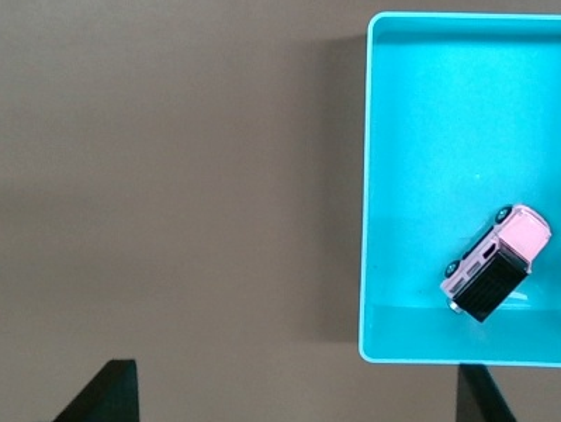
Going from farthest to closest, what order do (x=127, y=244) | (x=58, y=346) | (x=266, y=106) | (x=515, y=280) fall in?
(x=58, y=346) → (x=127, y=244) → (x=266, y=106) → (x=515, y=280)

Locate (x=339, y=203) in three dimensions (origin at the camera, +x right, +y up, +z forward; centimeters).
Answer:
(6.4, 0.9, 57.8)

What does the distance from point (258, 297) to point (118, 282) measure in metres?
0.158

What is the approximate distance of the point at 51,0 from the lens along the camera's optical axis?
566 mm

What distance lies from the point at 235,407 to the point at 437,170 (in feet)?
1.185

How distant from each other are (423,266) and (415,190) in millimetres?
85

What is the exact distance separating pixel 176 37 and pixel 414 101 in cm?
25.1

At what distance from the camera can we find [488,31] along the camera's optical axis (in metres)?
0.493

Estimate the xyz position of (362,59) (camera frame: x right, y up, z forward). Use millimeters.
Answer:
(83, 153, 537)

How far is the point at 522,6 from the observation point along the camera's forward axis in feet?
1.643

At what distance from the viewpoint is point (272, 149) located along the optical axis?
57.4 cm

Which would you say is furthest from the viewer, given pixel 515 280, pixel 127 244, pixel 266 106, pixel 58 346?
pixel 58 346

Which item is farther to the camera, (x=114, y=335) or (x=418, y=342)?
(x=114, y=335)

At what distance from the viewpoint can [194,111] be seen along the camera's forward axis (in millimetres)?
575

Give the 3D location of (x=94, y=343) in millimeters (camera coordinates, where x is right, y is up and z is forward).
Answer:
(-212, -152, 663)

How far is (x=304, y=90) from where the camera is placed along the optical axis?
21.78 inches

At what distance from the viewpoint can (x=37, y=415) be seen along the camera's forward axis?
69.9 centimetres

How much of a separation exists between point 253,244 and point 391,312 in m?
0.167

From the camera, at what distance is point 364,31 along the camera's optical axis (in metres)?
0.529

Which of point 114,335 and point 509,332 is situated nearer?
point 509,332

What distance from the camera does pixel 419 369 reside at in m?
0.615

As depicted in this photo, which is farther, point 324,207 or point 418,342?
point 324,207

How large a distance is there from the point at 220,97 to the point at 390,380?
36.7cm
